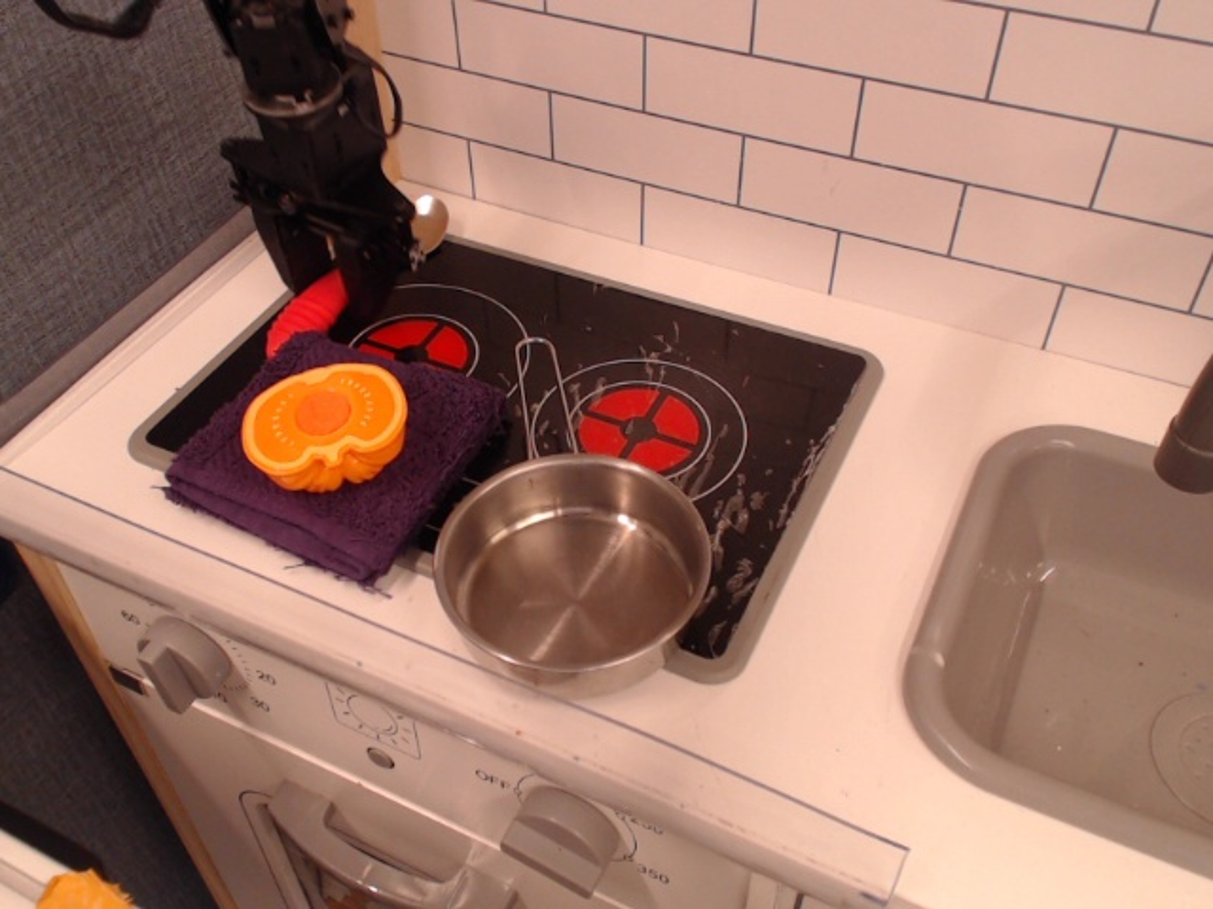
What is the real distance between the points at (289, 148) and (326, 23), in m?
0.06
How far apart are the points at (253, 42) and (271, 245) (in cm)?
10.8
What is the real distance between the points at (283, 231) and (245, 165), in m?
0.03
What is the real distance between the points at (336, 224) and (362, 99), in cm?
5.5
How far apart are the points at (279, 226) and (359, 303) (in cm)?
4.9
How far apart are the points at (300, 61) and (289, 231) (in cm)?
9.9
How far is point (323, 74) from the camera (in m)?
0.46
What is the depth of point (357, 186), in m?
0.49
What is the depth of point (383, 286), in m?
0.53
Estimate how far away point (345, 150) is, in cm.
48.5
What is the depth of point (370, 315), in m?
0.53
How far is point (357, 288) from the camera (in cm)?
51.4
